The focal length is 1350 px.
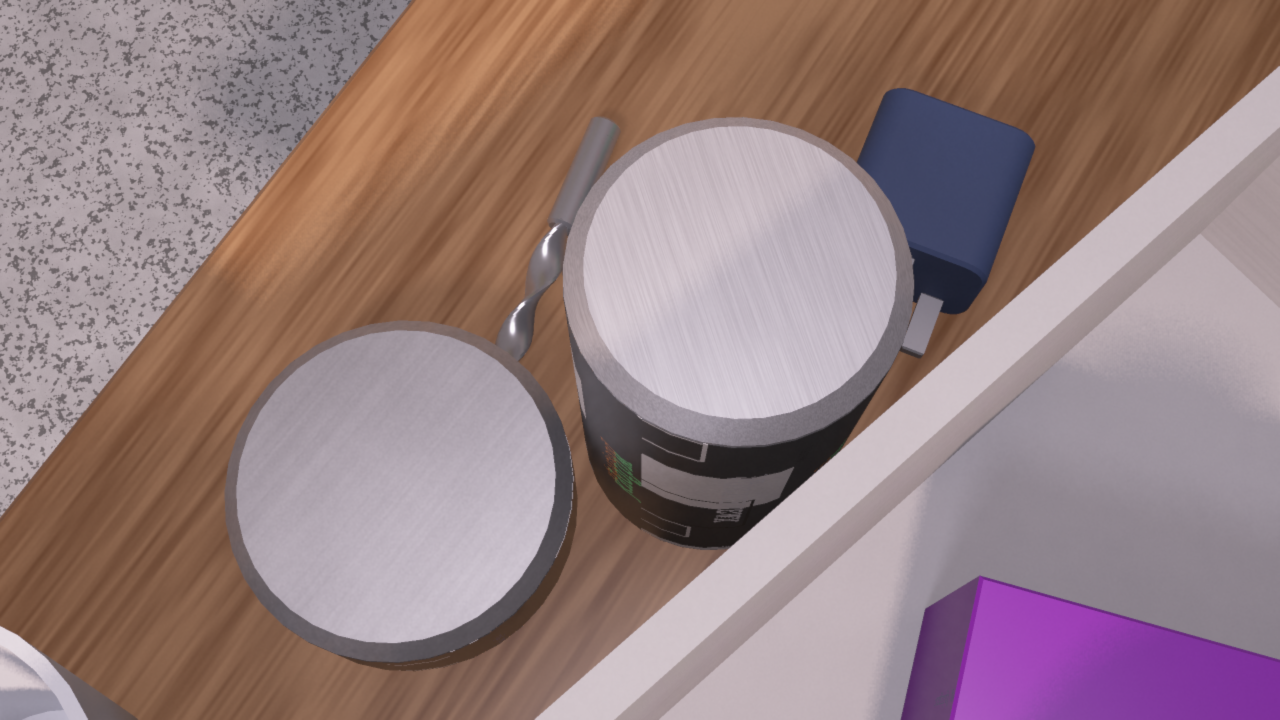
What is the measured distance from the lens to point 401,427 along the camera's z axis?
33.1 cm

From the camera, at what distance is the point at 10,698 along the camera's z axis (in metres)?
0.325

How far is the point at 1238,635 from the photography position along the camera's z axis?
34.8cm

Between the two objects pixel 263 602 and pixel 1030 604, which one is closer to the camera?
pixel 1030 604

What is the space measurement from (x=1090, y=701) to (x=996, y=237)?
0.121 metres

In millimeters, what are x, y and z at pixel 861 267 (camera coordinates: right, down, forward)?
(41, -17, 250)

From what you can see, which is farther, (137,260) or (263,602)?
(137,260)

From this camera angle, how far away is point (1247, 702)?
28.4 centimetres

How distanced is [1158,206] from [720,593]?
88 mm

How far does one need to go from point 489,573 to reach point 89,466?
0.122 metres

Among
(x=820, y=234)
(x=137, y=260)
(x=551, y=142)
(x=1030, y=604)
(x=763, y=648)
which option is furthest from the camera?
(x=137, y=260)

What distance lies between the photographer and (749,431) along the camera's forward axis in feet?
0.796

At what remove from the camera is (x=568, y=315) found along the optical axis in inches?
9.89

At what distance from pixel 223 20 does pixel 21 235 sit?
29.6 centimetres

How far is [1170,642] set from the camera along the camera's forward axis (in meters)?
0.288

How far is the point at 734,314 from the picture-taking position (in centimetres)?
24.7

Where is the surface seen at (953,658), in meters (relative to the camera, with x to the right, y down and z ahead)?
(0.069, 0.065, 0.297)
